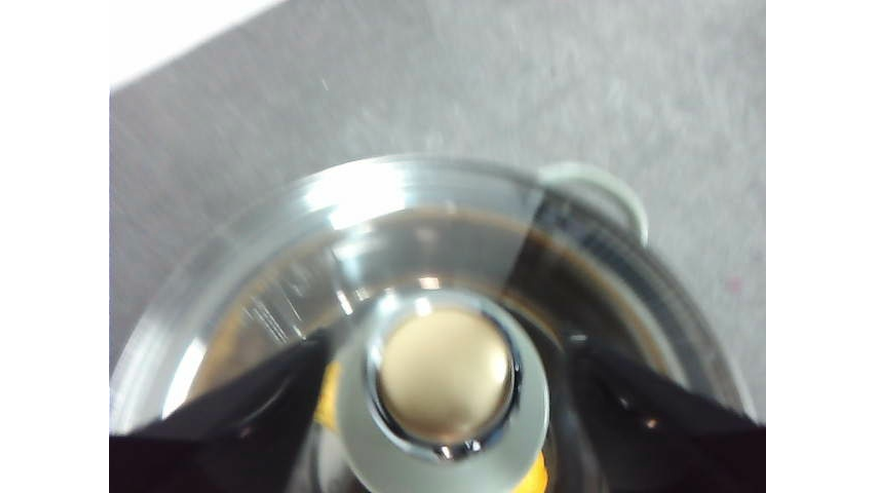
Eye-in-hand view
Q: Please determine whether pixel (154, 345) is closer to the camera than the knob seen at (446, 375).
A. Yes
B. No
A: B
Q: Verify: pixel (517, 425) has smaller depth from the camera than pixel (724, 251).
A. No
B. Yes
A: B
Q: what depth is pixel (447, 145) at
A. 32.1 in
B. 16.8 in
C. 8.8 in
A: B
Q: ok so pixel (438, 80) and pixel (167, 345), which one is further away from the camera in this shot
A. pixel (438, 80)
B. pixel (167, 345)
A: A
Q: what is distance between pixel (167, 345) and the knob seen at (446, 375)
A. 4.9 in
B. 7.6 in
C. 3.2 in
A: A
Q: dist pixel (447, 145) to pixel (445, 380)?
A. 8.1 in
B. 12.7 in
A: B
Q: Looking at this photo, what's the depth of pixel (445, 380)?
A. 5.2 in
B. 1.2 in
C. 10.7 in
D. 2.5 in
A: A
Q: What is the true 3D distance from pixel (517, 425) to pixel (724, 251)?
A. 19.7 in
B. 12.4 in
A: B
